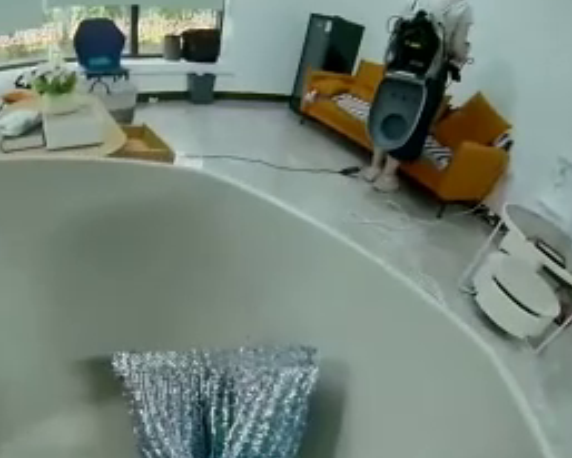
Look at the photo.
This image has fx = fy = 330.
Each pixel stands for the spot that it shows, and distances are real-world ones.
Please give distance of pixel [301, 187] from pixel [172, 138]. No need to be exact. 1.1 m
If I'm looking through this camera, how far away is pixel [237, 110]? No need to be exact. 3.4 m
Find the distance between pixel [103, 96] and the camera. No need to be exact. 1.9 m
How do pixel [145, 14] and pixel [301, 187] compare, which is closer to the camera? Pixel [301, 187]
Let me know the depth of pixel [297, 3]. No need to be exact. 3.4 m
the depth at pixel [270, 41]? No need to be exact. 3.6 m
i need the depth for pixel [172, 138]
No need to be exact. 2.5 m
